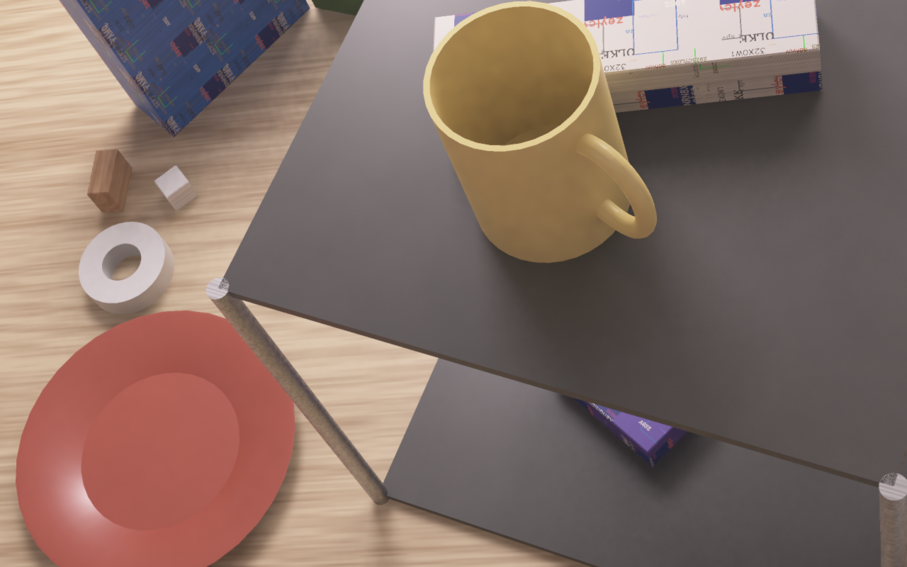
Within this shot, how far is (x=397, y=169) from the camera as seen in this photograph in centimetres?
84.9

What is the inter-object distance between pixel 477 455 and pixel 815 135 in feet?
1.276

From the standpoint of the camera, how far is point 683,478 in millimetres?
1054

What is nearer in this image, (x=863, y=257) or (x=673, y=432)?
(x=863, y=257)

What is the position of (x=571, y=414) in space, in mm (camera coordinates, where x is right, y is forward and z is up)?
(80, 1094, -89)

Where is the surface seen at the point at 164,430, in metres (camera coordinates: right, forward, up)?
(-0.208, 1.167, -0.106)

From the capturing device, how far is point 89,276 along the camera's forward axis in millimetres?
1228

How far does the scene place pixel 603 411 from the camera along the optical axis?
3.482 feet

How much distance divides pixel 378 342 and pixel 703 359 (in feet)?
1.447

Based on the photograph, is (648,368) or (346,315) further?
(346,315)

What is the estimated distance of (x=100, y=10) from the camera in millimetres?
1163

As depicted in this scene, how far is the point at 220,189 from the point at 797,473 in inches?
19.69

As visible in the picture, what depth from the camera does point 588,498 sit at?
3.488 ft

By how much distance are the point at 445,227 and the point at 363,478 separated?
11.34 inches

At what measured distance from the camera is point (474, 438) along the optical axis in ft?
3.618

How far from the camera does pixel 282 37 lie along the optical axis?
131.8 centimetres
